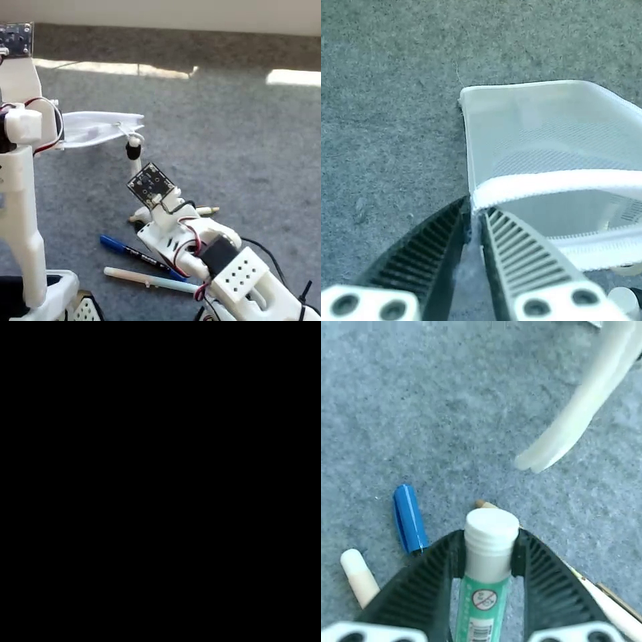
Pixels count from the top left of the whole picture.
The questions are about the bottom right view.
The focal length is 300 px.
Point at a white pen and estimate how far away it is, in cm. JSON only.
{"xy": [358, 575], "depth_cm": 16.7}
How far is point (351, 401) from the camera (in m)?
0.203
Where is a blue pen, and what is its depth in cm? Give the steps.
Location: (410, 518)
Opposite edges: (399, 485), (416, 550)
Apparent span = √((416 - 399)² + (550 - 485)²) = 67 px
Physical span ≈ 4.0 cm
Depth = focal length · physical span / apparent span = 300 · 4.0 / 67 = 17.9 cm
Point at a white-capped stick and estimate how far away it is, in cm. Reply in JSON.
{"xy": [491, 522], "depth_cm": 11.6}
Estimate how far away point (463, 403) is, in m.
0.206
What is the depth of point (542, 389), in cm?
21.1
